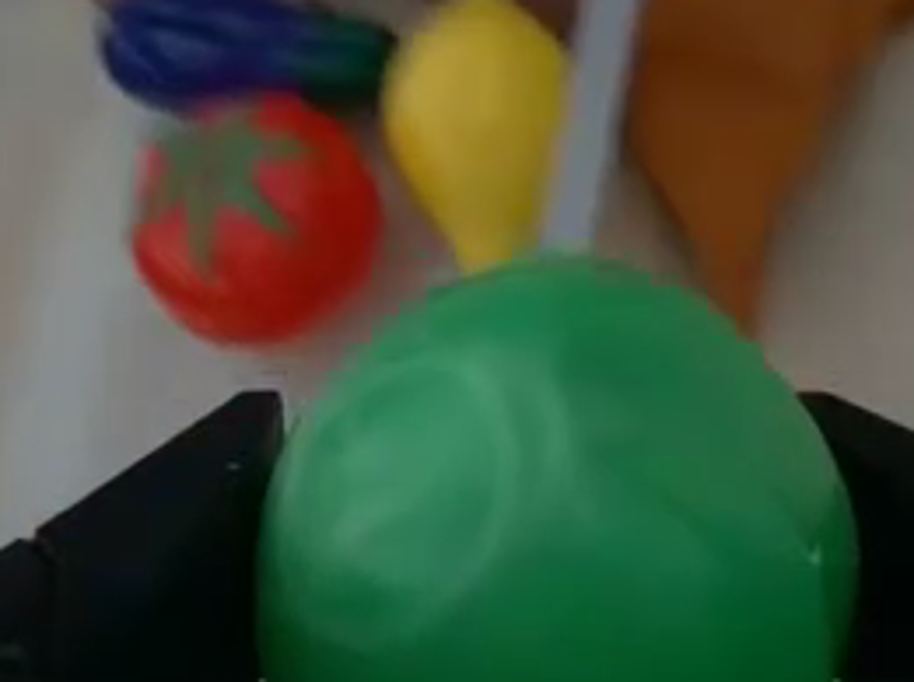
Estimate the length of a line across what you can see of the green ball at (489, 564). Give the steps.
Actual size ~ 4.2 cm
Edges: (260, 564), (856, 564)
Size in the image = 856 - 260 = 596 px
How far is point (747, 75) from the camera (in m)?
0.219
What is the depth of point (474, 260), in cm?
24.0
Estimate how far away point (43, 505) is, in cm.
27.5
